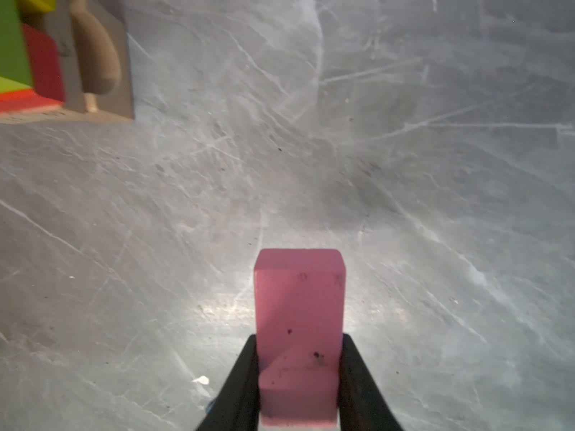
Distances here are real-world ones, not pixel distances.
1. Report the point-to-point distance between pixel (x=215, y=387) and pixel (x=520, y=131).
27.3 cm
2. Report the point-to-point distance between pixel (x=184, y=343) and the pink block seen at (x=299, y=298).
16.2 cm
3. Report the point-to-point distance between pixel (x=220, y=289) and pixel (x=389, y=45).
19.3 cm
4. Report the point-to-point distance between pixel (x=516, y=184) and pixel (x=154, y=21).
25.5 cm
